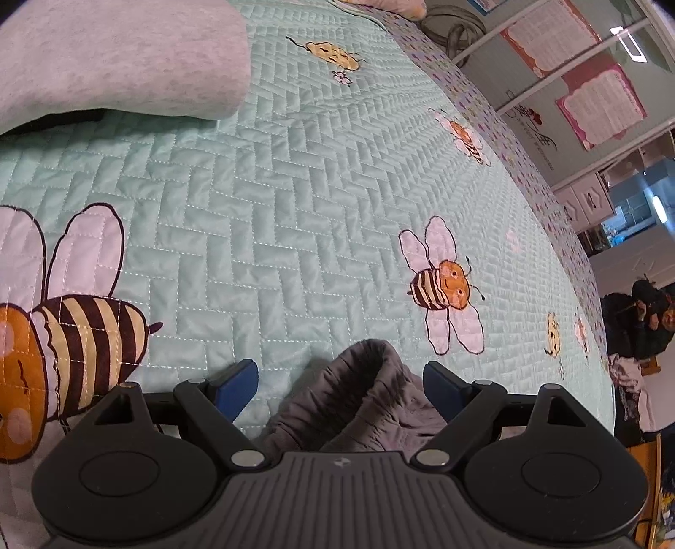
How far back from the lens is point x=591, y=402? 56.8 centimetres
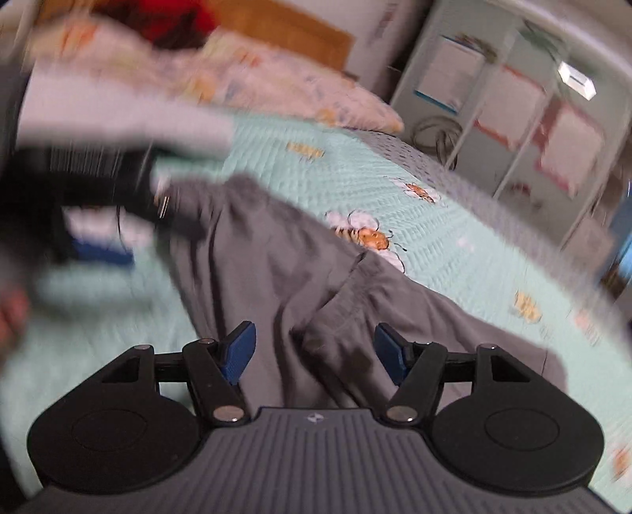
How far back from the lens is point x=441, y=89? 202.4 centimetres
